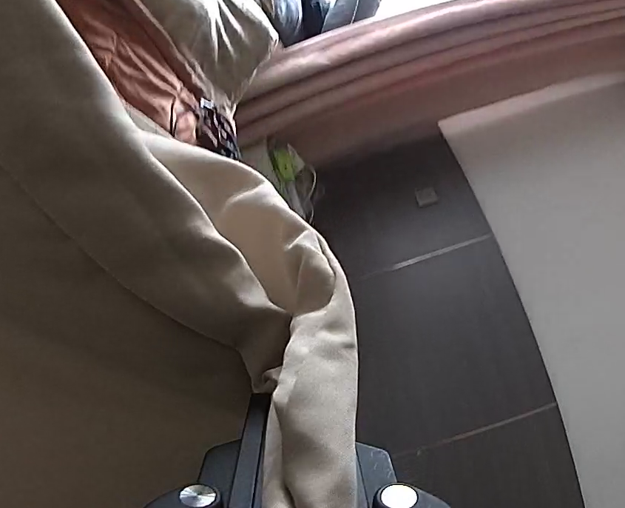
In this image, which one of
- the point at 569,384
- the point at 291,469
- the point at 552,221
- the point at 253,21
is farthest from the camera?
the point at 552,221

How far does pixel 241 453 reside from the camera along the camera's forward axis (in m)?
0.088

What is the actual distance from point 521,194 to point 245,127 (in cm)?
112.9

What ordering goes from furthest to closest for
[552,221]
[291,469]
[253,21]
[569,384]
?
1. [552,221]
2. [569,384]
3. [253,21]
4. [291,469]

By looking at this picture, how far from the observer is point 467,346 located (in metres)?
1.522

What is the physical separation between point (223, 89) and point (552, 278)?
1.318m

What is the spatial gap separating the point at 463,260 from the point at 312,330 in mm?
1682

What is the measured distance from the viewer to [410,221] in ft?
6.002

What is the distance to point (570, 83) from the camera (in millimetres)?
1940

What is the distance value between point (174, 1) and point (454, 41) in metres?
1.087

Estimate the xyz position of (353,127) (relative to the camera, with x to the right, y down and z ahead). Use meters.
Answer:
(0.164, -0.497, 1.749)

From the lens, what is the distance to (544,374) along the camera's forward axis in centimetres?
139.3

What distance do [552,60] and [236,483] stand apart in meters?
2.077

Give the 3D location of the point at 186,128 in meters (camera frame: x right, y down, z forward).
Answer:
(-0.237, -0.241, 0.824)

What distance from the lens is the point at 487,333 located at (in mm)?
1524

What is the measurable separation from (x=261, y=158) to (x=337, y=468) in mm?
1586

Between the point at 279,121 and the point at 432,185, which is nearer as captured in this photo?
the point at 279,121

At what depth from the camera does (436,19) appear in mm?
1417

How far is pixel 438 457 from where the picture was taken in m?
1.359

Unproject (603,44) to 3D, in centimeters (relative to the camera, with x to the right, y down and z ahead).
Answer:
(129.5, -95.9, 157.2)

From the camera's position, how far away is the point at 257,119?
155.8 cm

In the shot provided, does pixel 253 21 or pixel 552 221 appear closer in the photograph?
pixel 253 21
